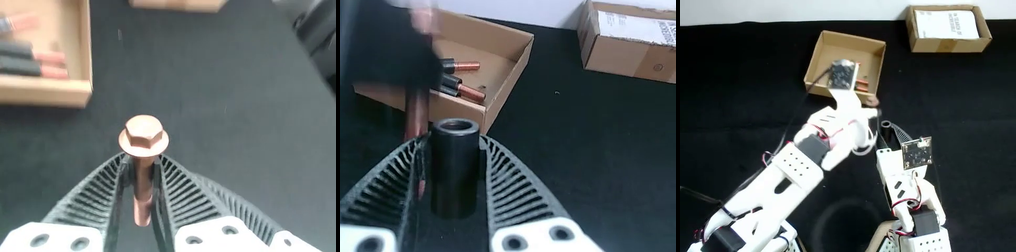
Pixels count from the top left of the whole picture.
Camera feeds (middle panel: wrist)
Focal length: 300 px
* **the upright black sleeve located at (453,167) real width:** 2.1 cm
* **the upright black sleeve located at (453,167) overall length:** 4.4 cm
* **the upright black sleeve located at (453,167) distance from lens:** 12.3 cm
